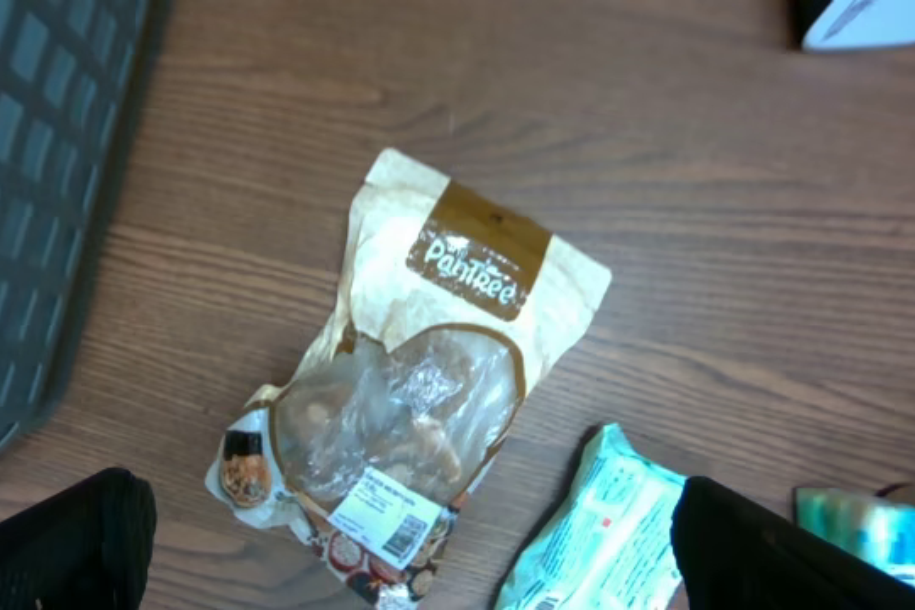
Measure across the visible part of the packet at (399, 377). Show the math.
True size ≈ 21.1 cm
Edge pixels: (301, 541), (502, 209)
Size in pixels = sqrt((502 - 301)^2 + (541 - 209)^2) = 388 px
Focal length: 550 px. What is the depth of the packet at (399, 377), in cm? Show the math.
Depth = focal length * true size / size in pixels = 550 * 21.1 / 388 = 29.9 cm
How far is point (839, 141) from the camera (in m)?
0.338
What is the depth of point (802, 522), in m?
0.301
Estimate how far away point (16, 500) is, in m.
0.316
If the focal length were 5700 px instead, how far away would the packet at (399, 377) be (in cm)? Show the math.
Depth = focal length * true size / size in pixels = 5700 * 21.1 / 388 = 310.0 cm
